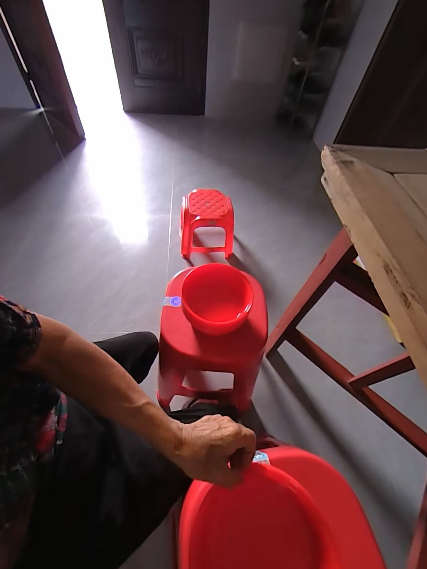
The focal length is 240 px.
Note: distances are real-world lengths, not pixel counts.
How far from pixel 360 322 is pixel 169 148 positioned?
201.0cm

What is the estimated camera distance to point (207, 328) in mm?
578

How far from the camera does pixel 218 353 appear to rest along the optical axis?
1.972 ft

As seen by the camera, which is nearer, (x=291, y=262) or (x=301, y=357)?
(x=301, y=357)

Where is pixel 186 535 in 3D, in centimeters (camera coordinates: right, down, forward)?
(-4.1, 36.4, 36.5)

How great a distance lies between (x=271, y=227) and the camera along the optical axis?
157.3 cm

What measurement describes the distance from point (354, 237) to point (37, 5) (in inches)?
95.86

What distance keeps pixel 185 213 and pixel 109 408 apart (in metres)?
1.07

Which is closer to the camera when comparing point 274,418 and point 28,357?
point 28,357

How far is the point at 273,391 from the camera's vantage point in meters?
1.01

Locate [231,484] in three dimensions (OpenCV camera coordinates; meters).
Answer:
(0.022, 0.246, 0.309)

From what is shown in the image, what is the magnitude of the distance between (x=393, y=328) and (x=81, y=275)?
5.236 feet

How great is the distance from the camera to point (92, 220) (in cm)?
157.2

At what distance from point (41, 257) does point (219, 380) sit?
4.091 feet

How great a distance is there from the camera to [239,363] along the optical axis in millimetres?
601

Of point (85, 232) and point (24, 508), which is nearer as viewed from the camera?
point (24, 508)

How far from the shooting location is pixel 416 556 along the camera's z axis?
61.9 cm

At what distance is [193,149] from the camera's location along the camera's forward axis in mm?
2094

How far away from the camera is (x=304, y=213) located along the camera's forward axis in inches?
65.52

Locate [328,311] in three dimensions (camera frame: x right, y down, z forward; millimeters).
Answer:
(583, 136, 1270)

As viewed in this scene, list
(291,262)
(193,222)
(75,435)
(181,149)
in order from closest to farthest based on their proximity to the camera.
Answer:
(75,435)
(193,222)
(291,262)
(181,149)

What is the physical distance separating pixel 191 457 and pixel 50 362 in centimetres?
19.6

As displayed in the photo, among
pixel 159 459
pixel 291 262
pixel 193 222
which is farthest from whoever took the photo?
pixel 291 262
